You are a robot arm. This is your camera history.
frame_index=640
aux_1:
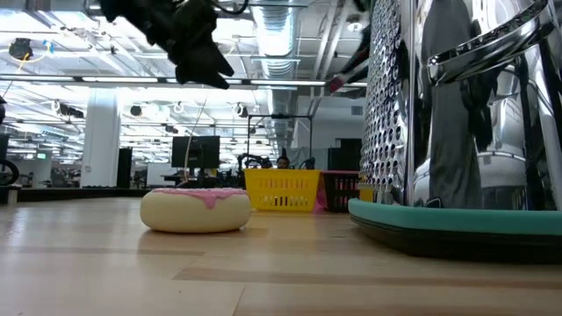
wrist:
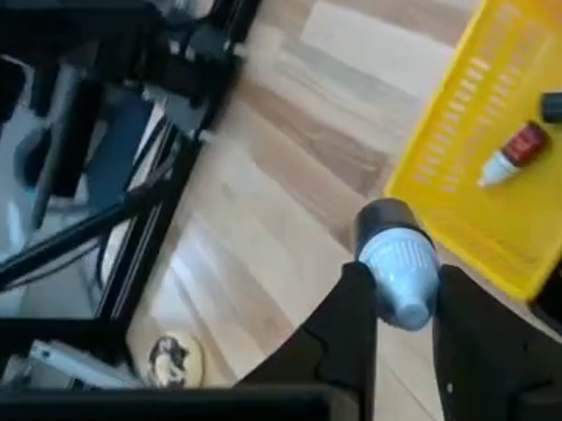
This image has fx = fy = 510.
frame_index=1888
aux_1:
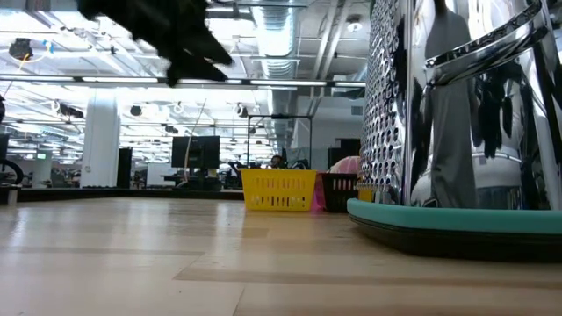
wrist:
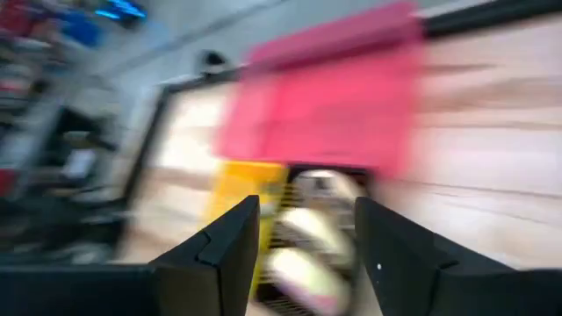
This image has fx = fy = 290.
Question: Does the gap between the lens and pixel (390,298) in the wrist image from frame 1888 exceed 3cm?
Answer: yes

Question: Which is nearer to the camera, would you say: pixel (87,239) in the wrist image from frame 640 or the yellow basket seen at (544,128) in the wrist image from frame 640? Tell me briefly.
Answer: Going with the yellow basket seen at (544,128) in the wrist image from frame 640.

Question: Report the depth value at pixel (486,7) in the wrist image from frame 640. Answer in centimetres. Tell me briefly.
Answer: Its depth is about 27.1cm.

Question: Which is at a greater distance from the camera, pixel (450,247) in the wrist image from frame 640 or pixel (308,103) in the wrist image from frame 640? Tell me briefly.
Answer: I think pixel (308,103) in the wrist image from frame 640.

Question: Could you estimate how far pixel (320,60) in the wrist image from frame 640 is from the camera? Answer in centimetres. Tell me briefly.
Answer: The camera is 47.9cm from pixel (320,60) in the wrist image from frame 640.

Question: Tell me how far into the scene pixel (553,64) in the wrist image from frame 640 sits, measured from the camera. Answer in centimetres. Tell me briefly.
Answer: Estimated at 28.4cm.

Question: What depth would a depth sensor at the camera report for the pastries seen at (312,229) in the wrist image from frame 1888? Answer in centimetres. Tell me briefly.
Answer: About 26.7cm from the camera.

